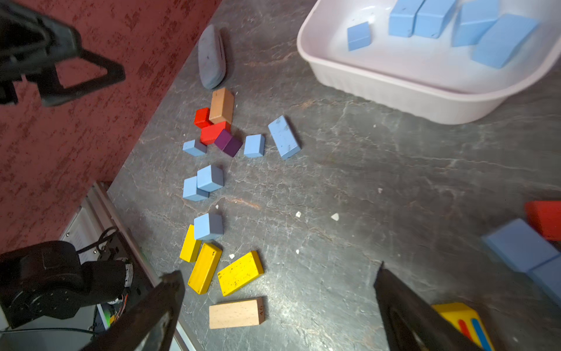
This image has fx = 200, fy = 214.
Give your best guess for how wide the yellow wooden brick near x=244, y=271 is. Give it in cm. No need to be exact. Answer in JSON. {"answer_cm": 3}
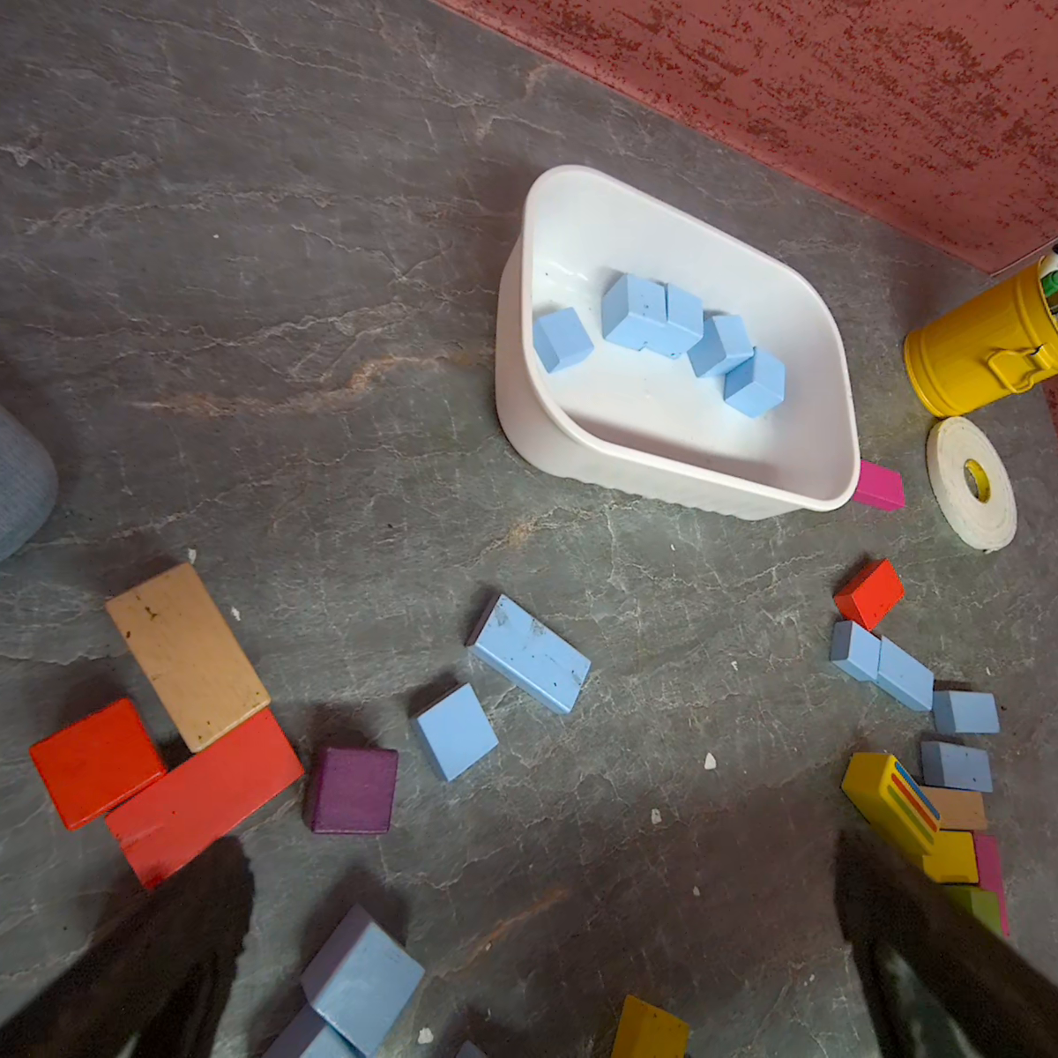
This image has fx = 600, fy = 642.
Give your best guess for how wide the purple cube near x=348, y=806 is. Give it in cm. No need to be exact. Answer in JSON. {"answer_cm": 3}
